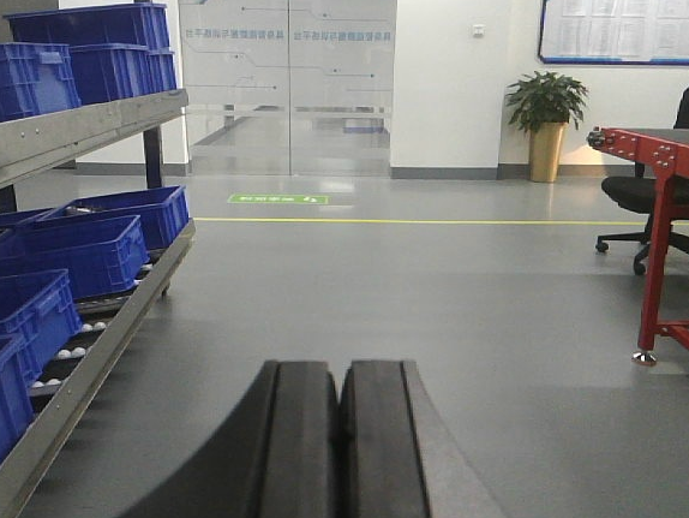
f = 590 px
Next, the distance between the spot at (599, 402) and the spot at (559, 323). (in meters) Roughly 0.6 meters
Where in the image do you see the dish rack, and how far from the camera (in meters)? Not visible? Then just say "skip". skip
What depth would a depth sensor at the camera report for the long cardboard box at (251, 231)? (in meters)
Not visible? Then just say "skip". skip
Does the spot at (450, 230) appear deeper in the image than the spot at (496, 367)? Yes
